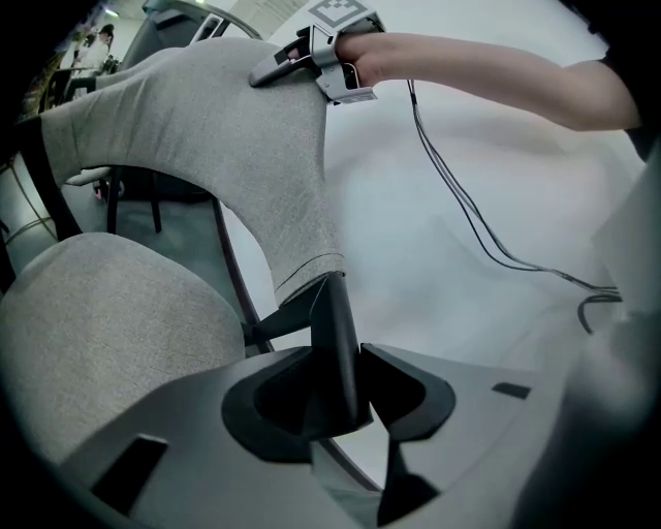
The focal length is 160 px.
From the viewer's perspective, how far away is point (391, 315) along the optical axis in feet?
0.91

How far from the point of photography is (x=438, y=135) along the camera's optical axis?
0.651 feet

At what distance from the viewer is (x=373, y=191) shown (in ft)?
0.94

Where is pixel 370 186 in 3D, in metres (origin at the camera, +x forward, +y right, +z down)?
(0.287, 0.076, -0.159)

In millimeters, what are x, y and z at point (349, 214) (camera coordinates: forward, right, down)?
(317, 37, -109)

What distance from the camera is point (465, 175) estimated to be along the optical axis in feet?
0.62

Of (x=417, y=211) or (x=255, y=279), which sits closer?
(x=417, y=211)

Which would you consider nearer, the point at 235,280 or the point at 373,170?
the point at 373,170

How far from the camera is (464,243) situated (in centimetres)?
20.4

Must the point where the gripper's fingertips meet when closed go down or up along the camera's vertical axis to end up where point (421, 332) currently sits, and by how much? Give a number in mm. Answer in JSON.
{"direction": "down", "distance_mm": 67}

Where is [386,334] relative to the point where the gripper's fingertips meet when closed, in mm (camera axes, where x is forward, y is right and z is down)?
(173, 99, 81)

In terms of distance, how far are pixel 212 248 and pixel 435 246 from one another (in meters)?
0.94

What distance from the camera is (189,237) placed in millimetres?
658

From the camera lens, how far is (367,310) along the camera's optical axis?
306 millimetres

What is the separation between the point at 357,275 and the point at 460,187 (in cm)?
24.6

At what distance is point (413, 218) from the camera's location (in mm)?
248

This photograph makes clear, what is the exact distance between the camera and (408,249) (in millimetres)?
257

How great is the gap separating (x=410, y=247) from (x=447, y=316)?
5.38 inches

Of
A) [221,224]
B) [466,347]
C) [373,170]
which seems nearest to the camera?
[466,347]

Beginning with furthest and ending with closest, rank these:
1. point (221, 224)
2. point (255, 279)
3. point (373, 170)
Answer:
point (221, 224), point (255, 279), point (373, 170)

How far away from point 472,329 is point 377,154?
36.9cm

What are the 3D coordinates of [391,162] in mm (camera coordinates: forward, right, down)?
(257, 115, -199)

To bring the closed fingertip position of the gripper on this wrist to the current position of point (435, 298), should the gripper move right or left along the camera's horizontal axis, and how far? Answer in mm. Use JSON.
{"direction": "right", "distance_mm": 167}

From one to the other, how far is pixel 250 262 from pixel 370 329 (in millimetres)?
514

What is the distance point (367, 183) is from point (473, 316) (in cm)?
31.3

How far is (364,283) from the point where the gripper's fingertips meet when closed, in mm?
207

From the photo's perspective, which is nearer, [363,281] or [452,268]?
[452,268]
